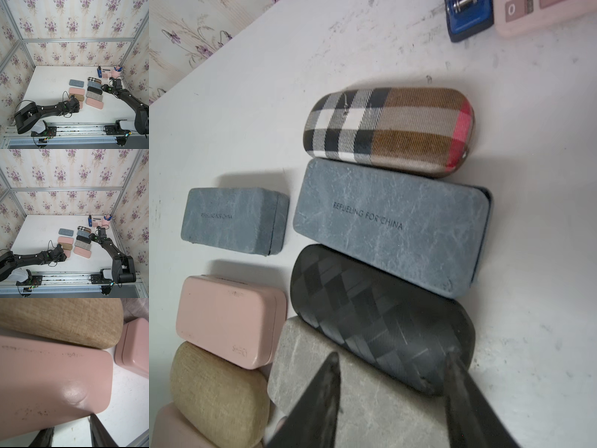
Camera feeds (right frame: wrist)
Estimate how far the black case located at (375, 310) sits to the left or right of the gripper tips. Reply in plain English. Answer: Compared with the fingertips, the black case located at (375, 310) sits off to the side by 0.7 cm to the left.
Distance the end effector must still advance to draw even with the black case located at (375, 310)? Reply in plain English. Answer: In the pointing direction, the distance still to close between the jaws and the black case located at (375, 310) is 6.4 cm.
